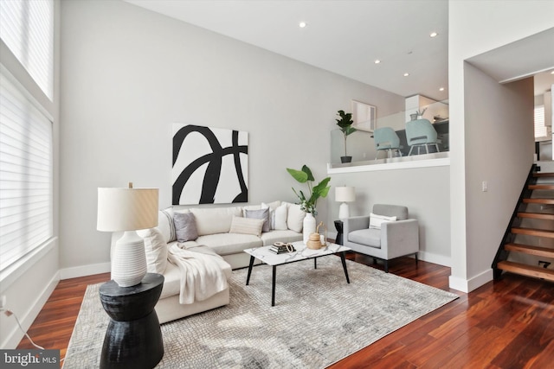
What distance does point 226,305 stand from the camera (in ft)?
8.33

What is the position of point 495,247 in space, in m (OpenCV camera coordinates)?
(2.83, 0.82, 3.32)

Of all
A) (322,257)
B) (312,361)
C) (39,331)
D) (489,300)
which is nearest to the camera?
(312,361)

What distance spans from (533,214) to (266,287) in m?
3.69

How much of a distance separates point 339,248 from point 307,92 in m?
3.76

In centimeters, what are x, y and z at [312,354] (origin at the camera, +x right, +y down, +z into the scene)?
(25, 120, 181)

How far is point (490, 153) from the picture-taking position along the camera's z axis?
3234mm

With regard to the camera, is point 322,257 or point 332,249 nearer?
point 332,249

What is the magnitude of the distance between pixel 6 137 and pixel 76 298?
70.3 inches

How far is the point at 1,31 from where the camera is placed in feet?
6.17

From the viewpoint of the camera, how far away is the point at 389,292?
2.83 metres

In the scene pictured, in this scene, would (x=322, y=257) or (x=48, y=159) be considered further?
(x=322, y=257)

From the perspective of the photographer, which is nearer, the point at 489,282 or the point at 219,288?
the point at 219,288

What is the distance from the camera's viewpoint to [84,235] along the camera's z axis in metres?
3.48

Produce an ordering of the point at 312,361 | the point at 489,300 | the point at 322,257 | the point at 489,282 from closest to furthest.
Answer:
the point at 312,361 < the point at 489,300 < the point at 489,282 < the point at 322,257

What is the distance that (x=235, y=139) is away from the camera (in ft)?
15.2

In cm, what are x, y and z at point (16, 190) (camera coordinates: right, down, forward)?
(-216, 5, 214)

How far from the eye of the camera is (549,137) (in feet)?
21.1

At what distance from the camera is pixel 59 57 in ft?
10.8

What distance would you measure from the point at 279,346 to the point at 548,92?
9791mm

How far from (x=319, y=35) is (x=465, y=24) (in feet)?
7.65

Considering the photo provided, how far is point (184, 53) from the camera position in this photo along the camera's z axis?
4207 mm

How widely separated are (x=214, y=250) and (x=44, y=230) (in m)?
1.88
